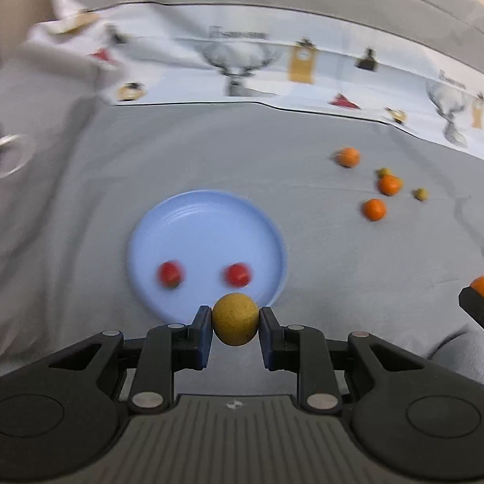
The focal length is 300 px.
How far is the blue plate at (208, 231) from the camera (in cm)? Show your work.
Physical size ≈ 19.6 cm
Edges: (129, 271), (281, 236)
Size in the image = √((281 - 129)² + (271 - 236)²) = 156 px
Distance = focal length · physical size / size in the image = 300 · 19.6 / 156 = 37.7 cm
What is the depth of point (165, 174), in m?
0.442
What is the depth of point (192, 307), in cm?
34.1
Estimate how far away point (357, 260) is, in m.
0.409
